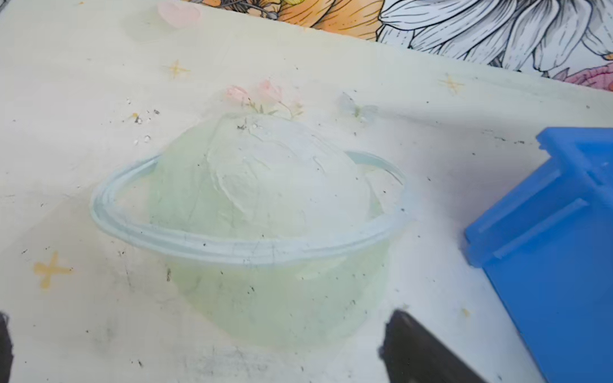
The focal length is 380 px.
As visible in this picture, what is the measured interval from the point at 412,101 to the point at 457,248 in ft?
0.54

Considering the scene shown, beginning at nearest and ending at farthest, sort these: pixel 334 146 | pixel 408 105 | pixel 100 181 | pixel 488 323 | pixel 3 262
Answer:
pixel 3 262 → pixel 100 181 → pixel 488 323 → pixel 334 146 → pixel 408 105

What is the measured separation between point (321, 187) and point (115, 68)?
0.23 meters

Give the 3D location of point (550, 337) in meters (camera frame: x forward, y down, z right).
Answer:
(0.324, 0.084, 0.151)

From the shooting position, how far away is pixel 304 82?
42.5cm

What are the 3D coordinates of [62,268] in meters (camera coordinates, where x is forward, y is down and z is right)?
(0.238, 0.051, -0.165)

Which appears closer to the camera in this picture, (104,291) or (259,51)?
(104,291)

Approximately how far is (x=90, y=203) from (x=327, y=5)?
0.37 meters

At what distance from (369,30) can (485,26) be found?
0.447ft

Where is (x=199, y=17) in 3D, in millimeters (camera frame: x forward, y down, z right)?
(425, -198, -127)

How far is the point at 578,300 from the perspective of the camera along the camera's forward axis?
0.30 metres

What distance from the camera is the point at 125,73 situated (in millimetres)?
347

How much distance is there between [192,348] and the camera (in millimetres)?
250

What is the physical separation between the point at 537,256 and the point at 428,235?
71 millimetres

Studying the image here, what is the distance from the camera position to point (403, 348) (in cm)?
10.5

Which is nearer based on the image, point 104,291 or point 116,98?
point 104,291

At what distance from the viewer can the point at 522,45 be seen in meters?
0.56

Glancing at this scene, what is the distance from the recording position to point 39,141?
0.28 meters

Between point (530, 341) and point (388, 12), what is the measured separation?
1.148 ft

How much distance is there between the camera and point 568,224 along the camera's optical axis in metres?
0.30

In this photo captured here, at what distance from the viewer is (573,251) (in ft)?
0.98

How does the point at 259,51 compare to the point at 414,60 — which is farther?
the point at 414,60

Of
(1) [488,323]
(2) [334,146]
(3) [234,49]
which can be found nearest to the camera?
(1) [488,323]
